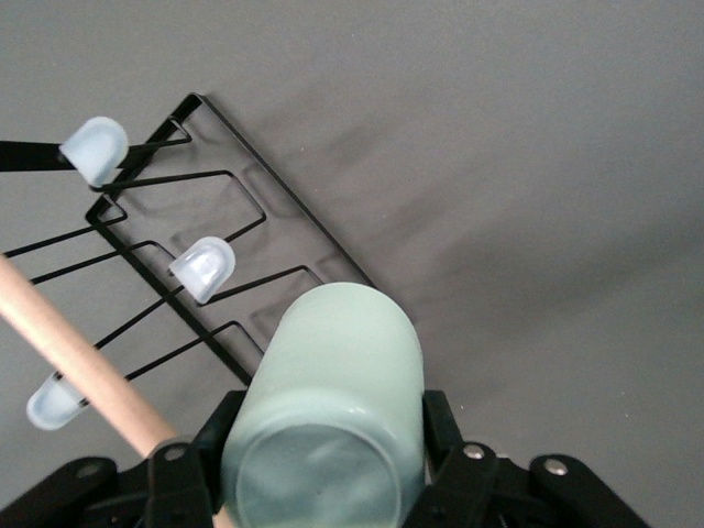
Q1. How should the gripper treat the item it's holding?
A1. Grip gently and keep it steady

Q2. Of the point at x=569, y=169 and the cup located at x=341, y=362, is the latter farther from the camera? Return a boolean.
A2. false

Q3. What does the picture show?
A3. A black gripper holds a pale green cup near a black wire rack with white tips and a light wooden rod, against a plain grey surface.

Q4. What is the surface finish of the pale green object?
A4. Smooth and plain, slightly glossy

